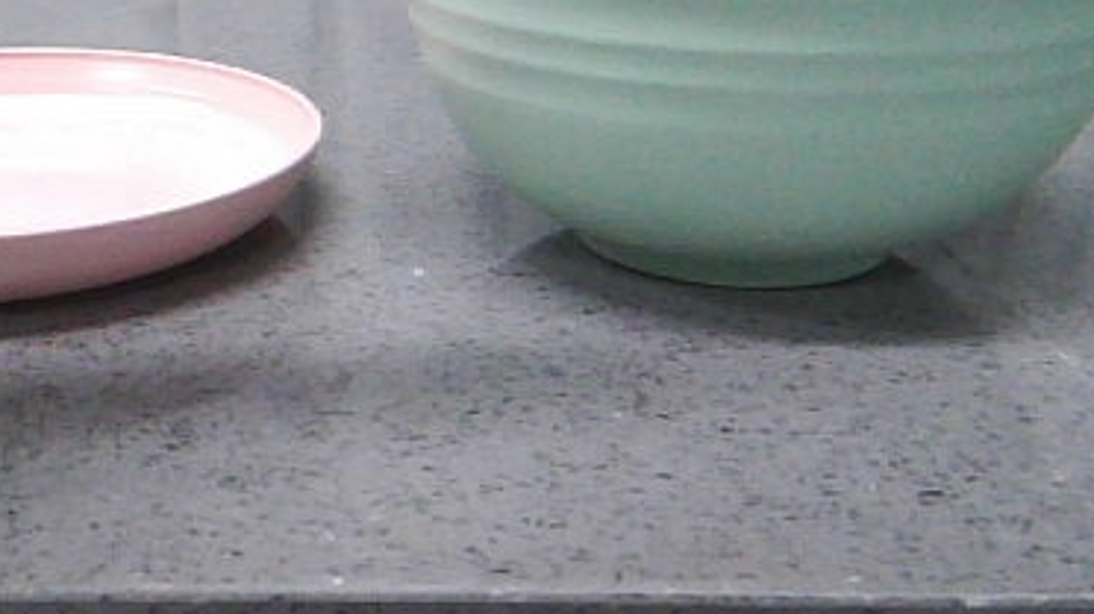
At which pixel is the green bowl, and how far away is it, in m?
(701, 66), 0.308 m
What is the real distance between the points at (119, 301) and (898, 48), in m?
0.192
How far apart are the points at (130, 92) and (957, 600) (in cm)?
34.2
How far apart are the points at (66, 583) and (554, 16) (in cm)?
16.4
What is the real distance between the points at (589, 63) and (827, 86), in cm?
5.1
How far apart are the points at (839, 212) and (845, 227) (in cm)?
0.5
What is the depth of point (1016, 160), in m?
0.332
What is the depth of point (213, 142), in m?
0.481
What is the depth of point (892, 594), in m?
0.250
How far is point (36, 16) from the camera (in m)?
0.844
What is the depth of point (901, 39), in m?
0.300
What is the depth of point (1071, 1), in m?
0.306
